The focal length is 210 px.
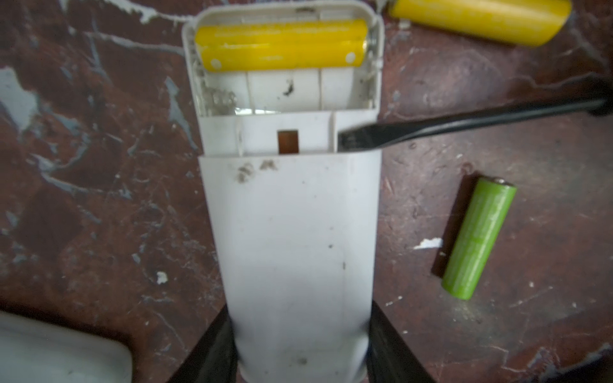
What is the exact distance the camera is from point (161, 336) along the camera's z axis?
0.341 feet

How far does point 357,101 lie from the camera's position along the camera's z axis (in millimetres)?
64

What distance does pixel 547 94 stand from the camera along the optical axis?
0.227 ft

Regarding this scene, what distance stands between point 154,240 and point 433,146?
0.11 meters

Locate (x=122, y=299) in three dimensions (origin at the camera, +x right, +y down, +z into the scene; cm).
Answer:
(-8.3, 4.6, 9.8)

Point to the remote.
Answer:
[288,231]

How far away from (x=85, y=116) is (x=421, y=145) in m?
0.12

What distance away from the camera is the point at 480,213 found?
0.240ft

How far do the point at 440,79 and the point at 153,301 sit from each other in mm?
141

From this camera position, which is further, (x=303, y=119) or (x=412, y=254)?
(x=412, y=254)

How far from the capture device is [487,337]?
3.94 inches

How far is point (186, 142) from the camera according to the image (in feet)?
0.25

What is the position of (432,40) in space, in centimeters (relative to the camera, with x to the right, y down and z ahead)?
(3.9, -4.3, 6.5)

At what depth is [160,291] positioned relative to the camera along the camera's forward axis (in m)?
0.10

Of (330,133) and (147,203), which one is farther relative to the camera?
(147,203)

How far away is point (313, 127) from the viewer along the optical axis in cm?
6.1

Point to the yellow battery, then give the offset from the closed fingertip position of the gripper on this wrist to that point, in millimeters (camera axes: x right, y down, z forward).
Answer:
[282,45], offset (-5, -86, -38)

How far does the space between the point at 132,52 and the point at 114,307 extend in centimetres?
10.2
